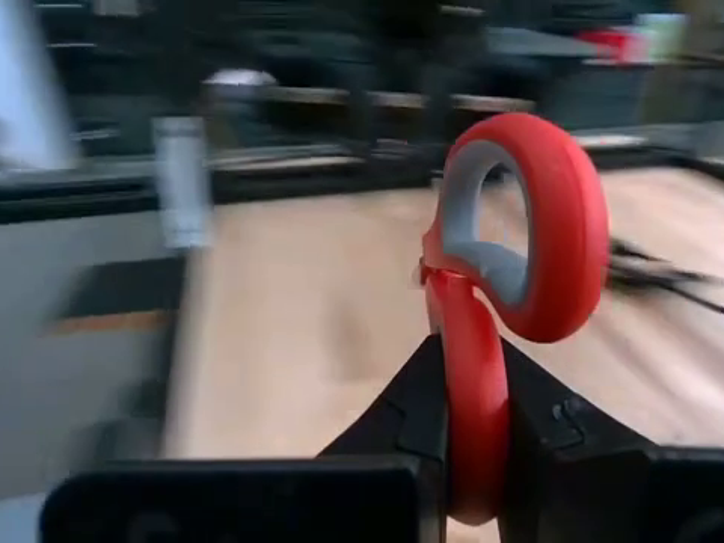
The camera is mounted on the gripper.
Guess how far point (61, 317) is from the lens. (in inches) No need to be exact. The camera is 17 in from point (61, 317).
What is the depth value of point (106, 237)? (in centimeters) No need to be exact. It's 56 cm away.
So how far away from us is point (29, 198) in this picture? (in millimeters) Roughly 597 mm from the viewpoint.
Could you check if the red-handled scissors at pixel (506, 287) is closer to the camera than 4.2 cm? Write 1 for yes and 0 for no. 0
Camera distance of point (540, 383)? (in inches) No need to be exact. About 3 in from the camera.
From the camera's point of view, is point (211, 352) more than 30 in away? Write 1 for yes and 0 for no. 0
